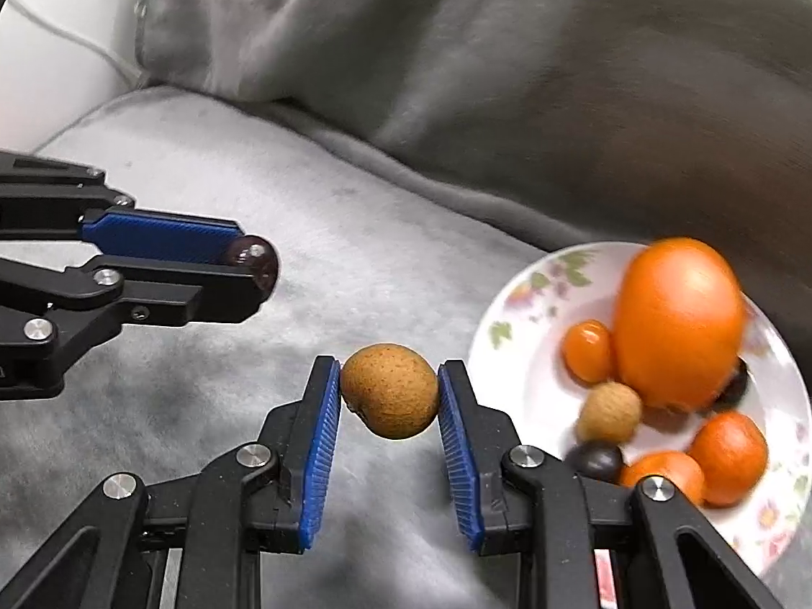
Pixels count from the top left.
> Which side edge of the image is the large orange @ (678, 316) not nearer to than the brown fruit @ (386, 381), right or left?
left
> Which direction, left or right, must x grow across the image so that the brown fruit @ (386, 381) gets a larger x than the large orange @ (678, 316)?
left
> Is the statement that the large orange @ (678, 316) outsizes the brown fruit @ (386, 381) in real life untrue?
no
